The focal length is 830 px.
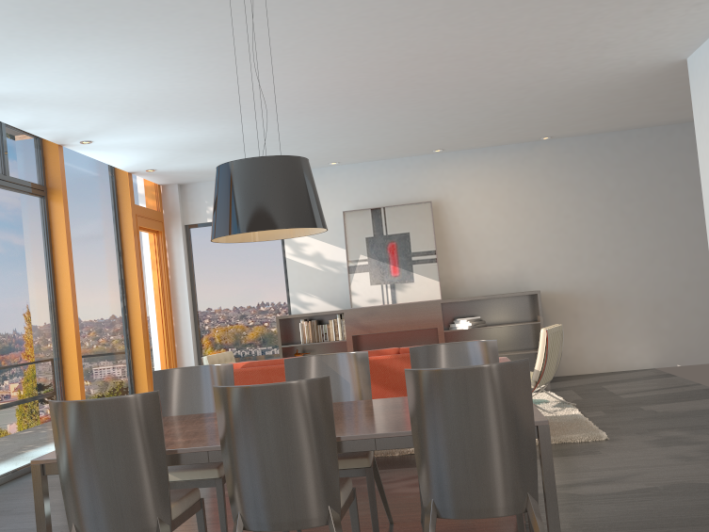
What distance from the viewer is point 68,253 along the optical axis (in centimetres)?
837

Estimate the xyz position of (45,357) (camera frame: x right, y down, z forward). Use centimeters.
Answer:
(-303, 90, 804)

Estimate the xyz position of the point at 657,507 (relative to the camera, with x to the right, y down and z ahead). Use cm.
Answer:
(160, 128, 448)

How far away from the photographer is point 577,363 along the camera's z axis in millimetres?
11163

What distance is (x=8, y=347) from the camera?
735cm

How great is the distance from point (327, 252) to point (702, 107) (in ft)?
17.9

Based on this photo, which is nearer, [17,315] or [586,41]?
[586,41]

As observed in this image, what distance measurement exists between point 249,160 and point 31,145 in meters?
5.27

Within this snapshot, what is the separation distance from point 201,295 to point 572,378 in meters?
5.16

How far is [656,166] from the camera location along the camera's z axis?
1115 cm

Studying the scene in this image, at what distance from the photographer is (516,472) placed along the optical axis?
3153 mm

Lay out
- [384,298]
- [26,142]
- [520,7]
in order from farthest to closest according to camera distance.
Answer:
[384,298]
[26,142]
[520,7]

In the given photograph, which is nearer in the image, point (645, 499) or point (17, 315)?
point (645, 499)

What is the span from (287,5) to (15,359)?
13.9 ft

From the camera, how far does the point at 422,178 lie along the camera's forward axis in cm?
1144

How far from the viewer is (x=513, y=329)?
11.1 m

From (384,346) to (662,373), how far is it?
3428mm

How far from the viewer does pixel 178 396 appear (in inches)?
187

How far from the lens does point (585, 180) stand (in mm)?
11233

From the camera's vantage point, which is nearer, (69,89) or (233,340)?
(69,89)

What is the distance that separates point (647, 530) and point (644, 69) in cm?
515

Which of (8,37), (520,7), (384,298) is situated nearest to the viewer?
(8,37)

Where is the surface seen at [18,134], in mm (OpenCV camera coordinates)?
(-3264, -1280, 7992)
